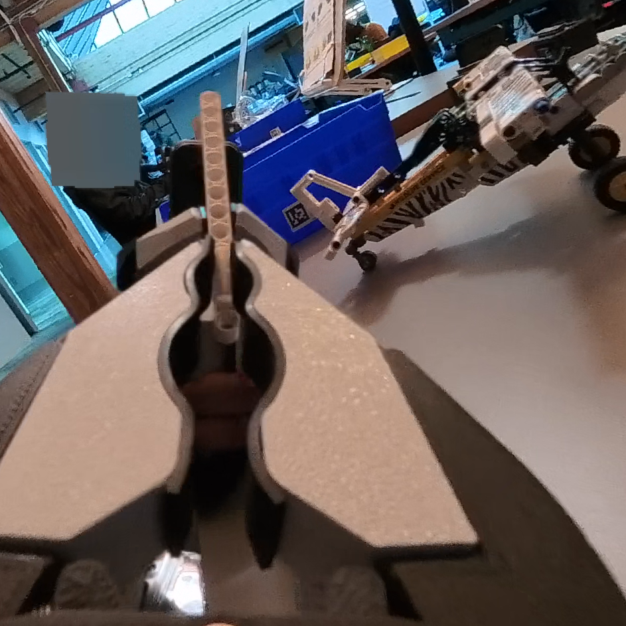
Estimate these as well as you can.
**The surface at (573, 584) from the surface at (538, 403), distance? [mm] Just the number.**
177

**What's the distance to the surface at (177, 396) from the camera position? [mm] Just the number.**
82

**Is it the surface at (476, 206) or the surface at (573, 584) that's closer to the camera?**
surface at (573, 584)

